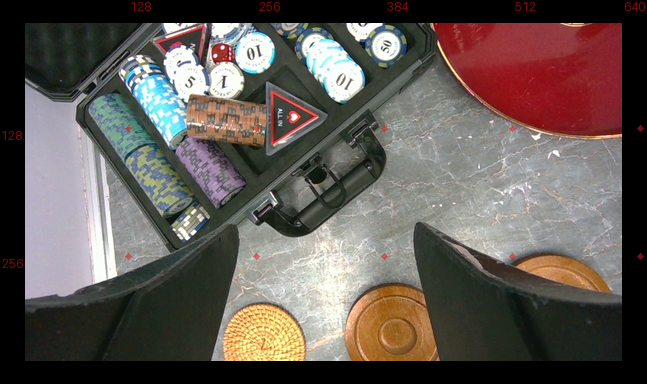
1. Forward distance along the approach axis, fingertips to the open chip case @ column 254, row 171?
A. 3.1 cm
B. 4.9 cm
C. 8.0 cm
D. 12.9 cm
D. 12.9 cm
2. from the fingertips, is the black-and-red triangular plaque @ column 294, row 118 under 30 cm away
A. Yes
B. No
A. Yes
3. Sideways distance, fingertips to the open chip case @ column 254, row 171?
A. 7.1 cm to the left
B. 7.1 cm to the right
A. 7.1 cm to the left
